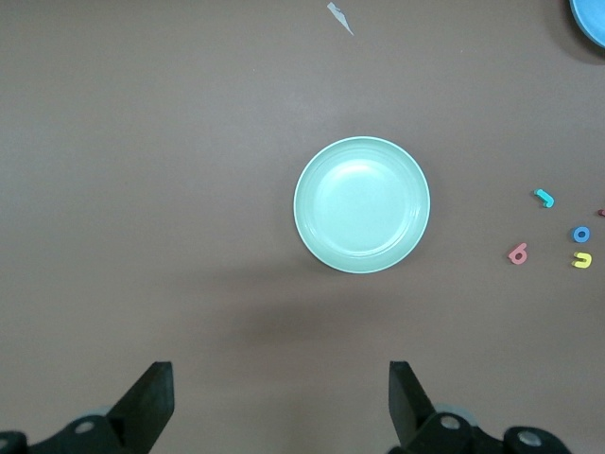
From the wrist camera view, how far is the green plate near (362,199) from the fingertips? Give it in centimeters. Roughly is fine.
About 41 cm
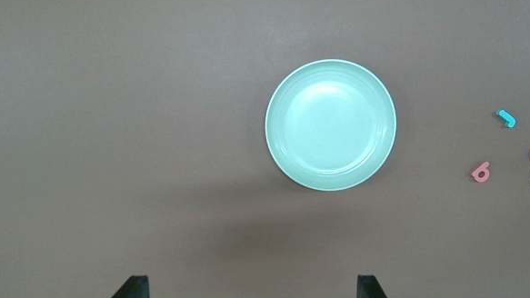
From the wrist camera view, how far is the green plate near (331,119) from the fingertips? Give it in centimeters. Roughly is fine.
About 41 cm
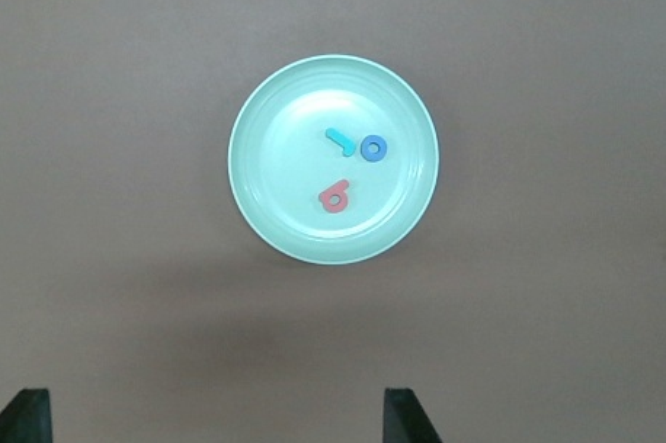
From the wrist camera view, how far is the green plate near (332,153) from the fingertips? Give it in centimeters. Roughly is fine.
About 40 cm
